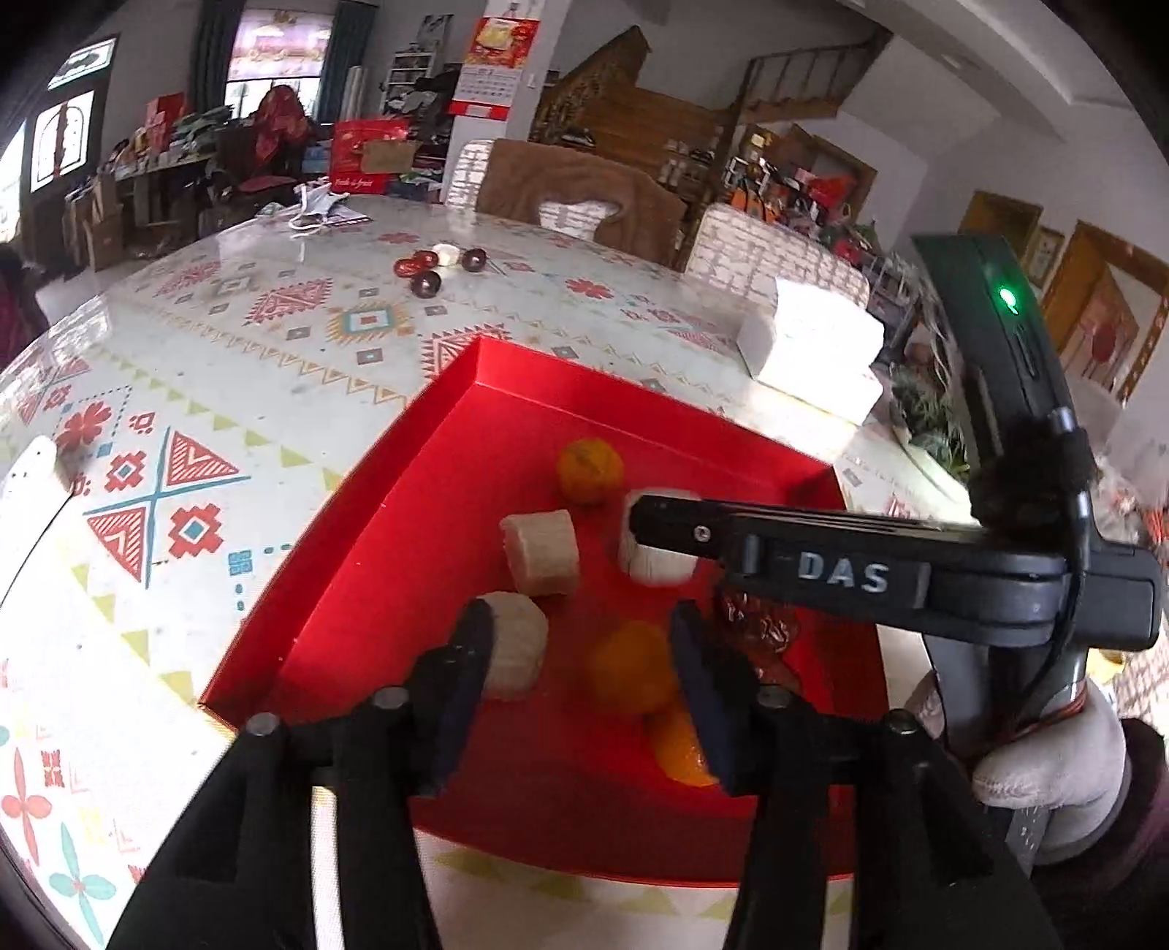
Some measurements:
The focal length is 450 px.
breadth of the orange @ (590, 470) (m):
0.03
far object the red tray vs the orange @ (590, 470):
orange
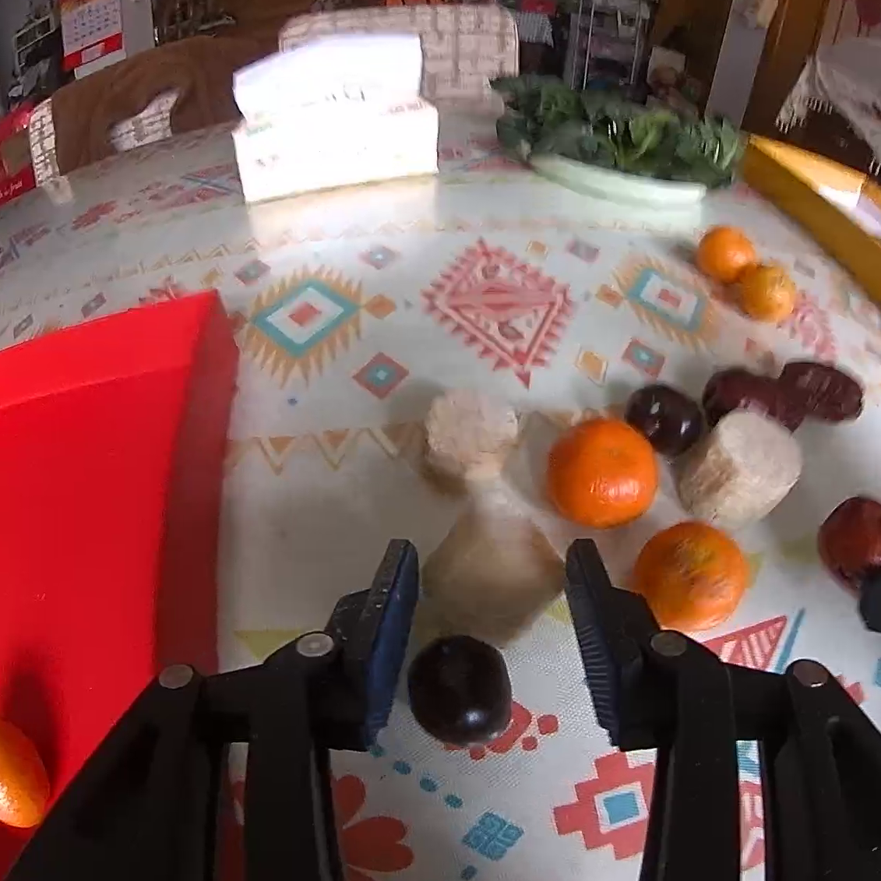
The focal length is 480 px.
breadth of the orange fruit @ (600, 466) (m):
0.03
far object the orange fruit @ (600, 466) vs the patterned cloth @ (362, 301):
patterned cloth
